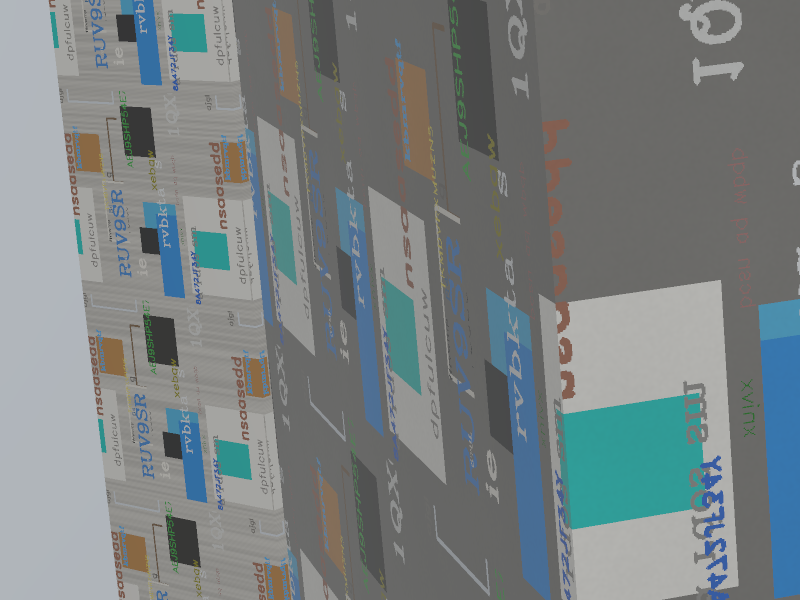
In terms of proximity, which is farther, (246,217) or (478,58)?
(246,217)

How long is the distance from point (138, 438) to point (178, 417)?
0.017 metres

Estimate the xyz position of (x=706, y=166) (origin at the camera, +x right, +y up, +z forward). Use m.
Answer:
(0.040, 0.017, 0.318)

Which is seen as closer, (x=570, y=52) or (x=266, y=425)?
(x=570, y=52)

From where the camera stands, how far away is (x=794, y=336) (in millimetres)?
326

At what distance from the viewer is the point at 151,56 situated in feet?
1.902

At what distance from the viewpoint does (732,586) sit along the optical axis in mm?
331

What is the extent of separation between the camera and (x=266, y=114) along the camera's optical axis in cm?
48.7

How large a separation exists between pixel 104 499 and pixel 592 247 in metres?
0.759

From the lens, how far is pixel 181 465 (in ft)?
1.988

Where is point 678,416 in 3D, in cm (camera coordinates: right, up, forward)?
(3.7, -1.5, 32.4)

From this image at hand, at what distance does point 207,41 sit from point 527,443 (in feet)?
0.816

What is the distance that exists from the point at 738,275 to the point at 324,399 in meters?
0.161

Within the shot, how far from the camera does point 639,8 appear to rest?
1.023 feet

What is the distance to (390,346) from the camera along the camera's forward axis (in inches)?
16.17

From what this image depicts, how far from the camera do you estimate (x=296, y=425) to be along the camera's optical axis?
502 mm

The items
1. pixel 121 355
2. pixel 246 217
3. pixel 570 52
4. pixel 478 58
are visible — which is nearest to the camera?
pixel 570 52

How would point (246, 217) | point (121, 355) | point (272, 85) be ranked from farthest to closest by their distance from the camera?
point (121, 355) → point (246, 217) → point (272, 85)

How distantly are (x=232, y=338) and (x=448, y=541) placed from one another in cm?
20.1

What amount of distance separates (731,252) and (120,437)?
32.1 centimetres

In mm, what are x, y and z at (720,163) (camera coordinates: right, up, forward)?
(41, 18, 319)

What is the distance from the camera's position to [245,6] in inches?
19.40
